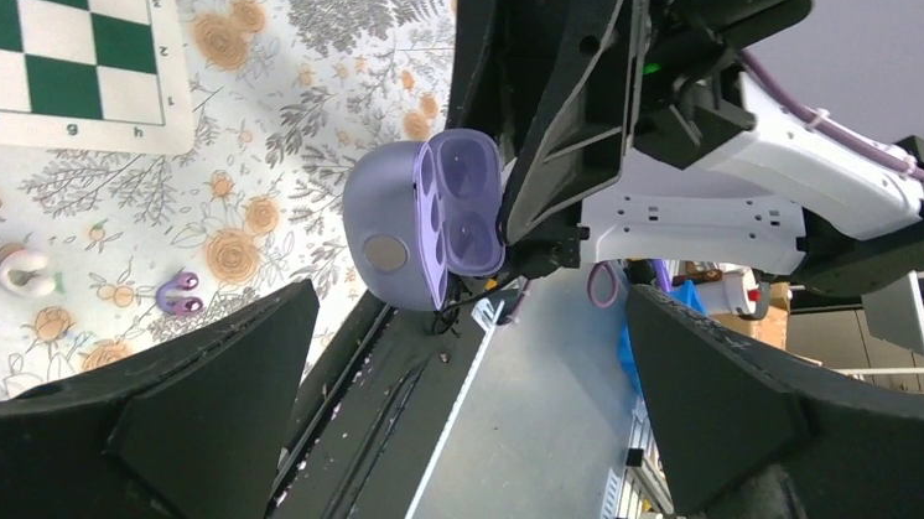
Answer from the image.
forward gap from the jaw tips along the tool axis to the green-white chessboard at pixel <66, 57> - 213 millimeters.
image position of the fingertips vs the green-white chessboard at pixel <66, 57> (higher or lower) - Lower.
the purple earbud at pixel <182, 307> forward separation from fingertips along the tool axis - 102 millimeters.
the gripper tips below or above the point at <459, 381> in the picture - Above.
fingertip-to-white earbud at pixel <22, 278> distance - 289 millimeters.
